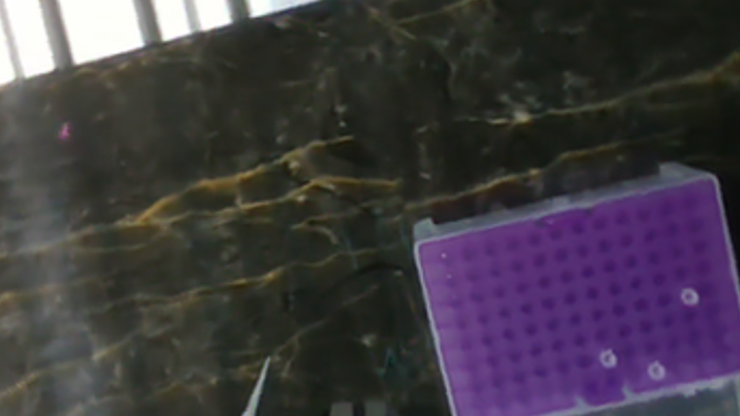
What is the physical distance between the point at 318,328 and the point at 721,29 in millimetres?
220

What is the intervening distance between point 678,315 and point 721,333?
19mm

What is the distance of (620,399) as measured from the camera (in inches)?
15.72

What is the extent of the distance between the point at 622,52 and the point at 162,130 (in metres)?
0.203

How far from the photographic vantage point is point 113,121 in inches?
16.79

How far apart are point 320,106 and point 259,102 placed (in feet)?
0.087

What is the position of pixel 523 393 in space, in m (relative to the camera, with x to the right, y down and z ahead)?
(0.062, 0.075, 0.400)

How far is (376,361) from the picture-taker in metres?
0.444

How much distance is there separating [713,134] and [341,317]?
0.598 ft

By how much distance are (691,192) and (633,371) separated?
0.076m

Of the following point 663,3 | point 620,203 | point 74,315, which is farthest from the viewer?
point 74,315

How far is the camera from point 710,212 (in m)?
0.385

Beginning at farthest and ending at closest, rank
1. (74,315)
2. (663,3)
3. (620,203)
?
(74,315) → (663,3) → (620,203)

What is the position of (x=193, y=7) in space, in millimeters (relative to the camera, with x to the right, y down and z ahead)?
(-77, -87, 418)

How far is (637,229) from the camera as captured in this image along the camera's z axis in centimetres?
38.6

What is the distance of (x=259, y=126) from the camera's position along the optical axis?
42.6 centimetres

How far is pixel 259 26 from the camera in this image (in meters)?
0.418

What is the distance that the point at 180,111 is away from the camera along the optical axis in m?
0.425

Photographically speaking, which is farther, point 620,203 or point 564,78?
point 564,78

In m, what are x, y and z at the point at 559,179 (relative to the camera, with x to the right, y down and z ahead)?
(0.084, -0.012, 0.428)

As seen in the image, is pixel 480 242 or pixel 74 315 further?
pixel 74 315

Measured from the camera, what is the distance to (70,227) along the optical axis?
1.428ft
